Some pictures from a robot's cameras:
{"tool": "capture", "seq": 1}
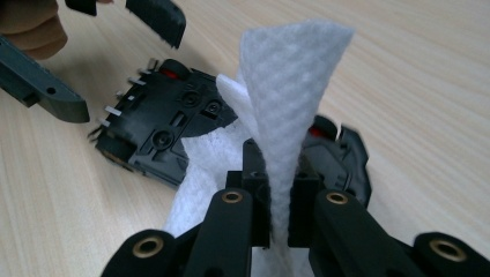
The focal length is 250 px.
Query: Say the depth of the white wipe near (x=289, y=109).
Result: 7.3 cm
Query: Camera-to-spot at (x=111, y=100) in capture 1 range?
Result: 19.8 cm
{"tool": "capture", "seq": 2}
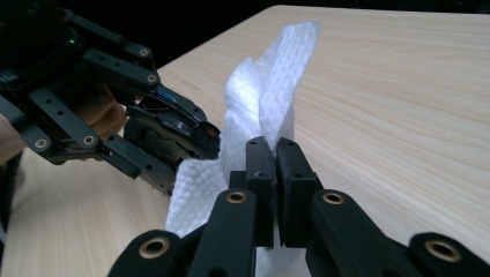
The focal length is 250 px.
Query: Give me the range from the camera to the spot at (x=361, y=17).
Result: 40.9 cm
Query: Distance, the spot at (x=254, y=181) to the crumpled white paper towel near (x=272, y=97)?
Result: 4.6 cm
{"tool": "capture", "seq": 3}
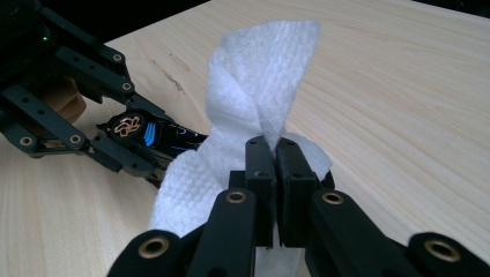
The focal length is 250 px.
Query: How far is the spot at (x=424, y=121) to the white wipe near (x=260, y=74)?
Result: 16.0 cm
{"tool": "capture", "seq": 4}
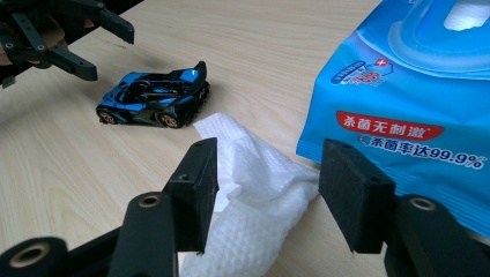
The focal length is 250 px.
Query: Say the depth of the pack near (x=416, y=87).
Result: 13.0 cm
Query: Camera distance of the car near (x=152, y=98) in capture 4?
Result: 25.2 cm
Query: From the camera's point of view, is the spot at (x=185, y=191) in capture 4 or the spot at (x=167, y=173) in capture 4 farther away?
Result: the spot at (x=167, y=173) in capture 4
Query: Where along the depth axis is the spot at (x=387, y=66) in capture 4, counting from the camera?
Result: 14.8 cm
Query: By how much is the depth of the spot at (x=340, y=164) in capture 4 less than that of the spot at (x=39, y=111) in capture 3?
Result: 6.0 cm
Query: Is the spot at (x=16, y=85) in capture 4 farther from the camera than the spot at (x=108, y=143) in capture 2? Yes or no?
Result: yes
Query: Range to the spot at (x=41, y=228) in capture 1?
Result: 14.2 cm
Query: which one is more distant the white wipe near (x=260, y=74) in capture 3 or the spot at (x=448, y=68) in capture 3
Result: the spot at (x=448, y=68) in capture 3
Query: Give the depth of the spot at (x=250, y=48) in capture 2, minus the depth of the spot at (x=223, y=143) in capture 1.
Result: 34.3 cm
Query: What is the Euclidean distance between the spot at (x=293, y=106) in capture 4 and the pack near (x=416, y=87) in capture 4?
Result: 10.9 cm
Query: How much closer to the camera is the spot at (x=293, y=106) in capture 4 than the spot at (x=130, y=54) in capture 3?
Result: 11.7 cm
